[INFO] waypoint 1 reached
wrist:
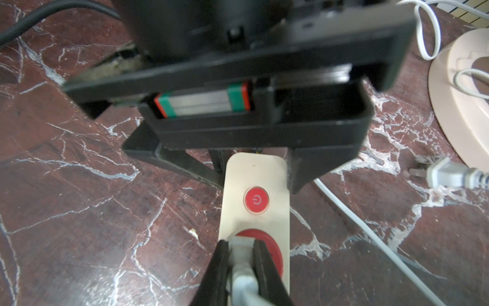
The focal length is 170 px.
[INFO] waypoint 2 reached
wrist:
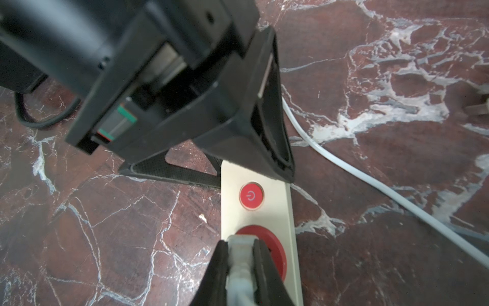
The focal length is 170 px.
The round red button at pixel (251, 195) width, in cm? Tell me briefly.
Around 1.6 cm across.
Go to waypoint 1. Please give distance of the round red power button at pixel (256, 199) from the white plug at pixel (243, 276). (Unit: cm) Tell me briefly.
Roughly 5.1 cm in a straight line.
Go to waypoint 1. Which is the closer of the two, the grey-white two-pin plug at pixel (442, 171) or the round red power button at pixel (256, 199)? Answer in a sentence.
The round red power button is nearer the lens.
